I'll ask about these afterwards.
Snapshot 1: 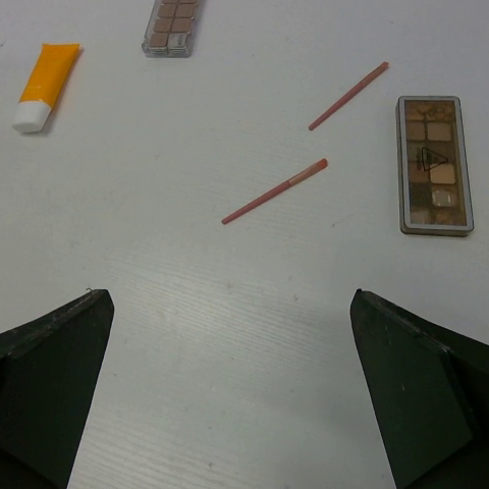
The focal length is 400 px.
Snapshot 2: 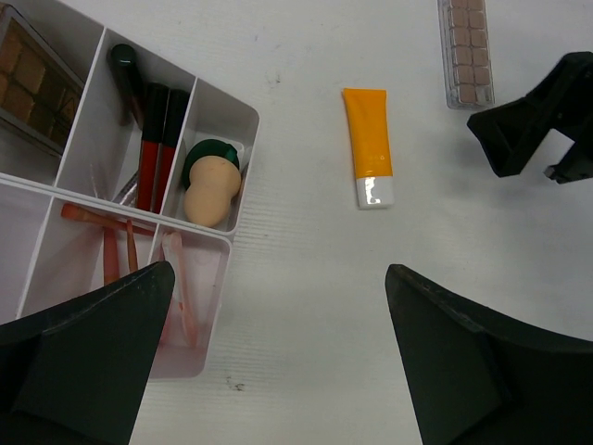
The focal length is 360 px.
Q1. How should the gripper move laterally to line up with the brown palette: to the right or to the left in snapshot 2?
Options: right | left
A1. left

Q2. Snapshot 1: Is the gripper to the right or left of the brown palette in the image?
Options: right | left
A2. left

